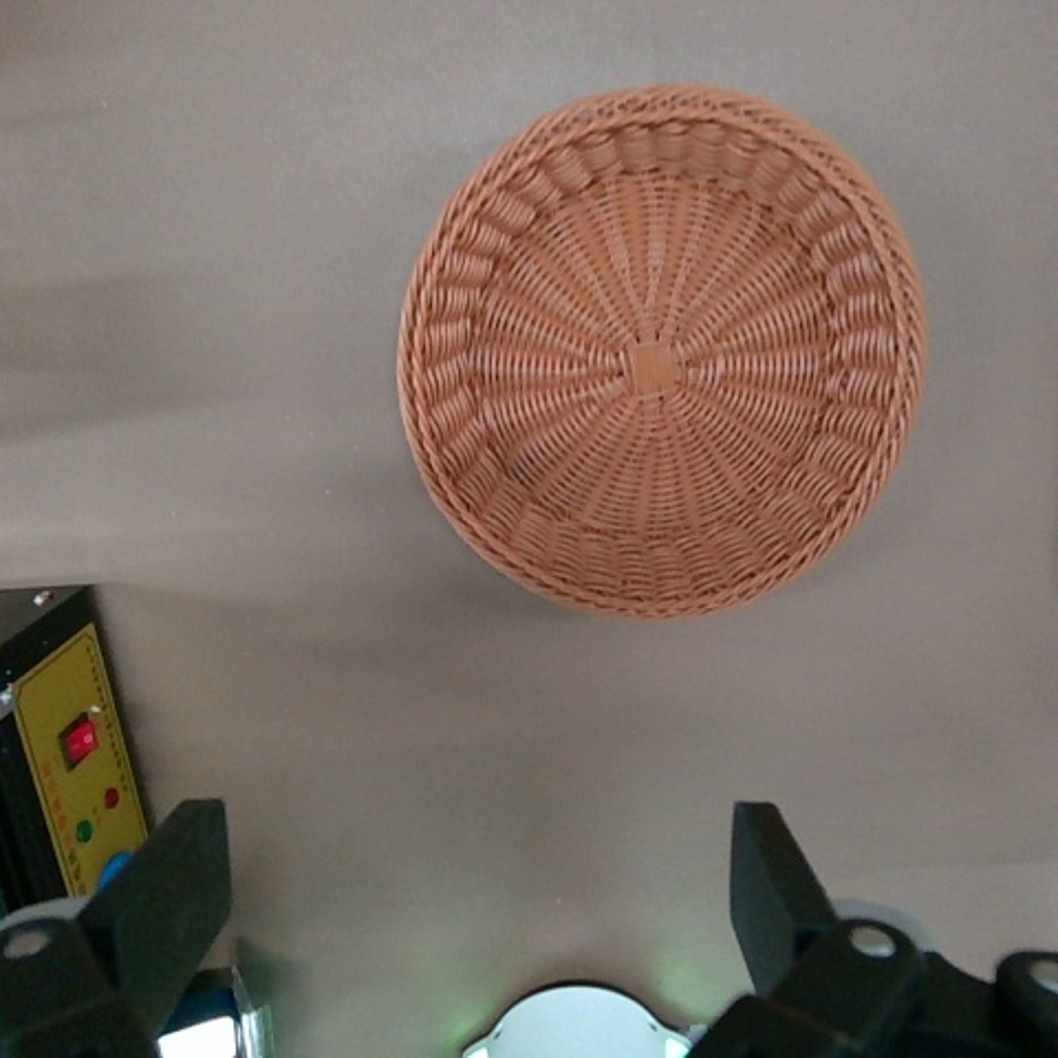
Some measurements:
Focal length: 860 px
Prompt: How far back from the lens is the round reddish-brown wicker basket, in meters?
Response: 0.509 metres

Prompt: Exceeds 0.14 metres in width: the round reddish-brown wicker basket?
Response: yes

